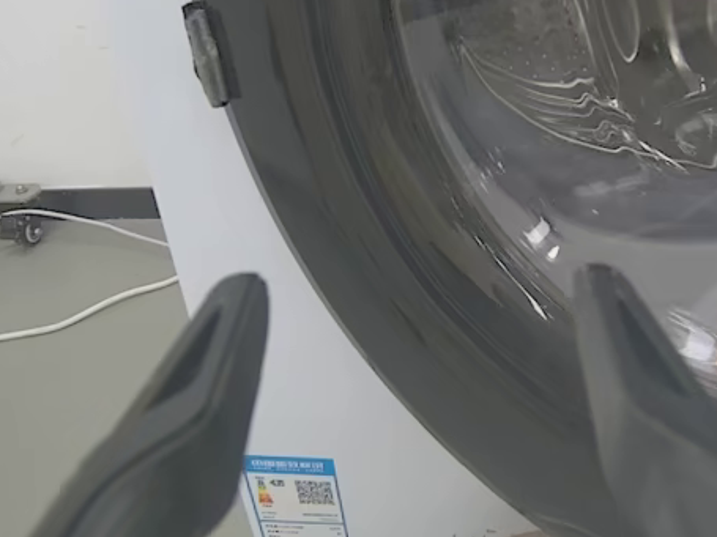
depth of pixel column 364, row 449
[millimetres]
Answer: It's 543 mm away.
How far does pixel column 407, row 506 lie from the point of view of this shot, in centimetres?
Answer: 57.1 cm, roughly.
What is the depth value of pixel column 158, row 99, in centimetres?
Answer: Roughly 40.9 cm from the viewpoint.
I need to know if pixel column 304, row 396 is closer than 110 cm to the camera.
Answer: yes
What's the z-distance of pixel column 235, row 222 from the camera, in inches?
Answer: Looks like 17.7 in.
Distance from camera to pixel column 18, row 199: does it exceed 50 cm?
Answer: yes
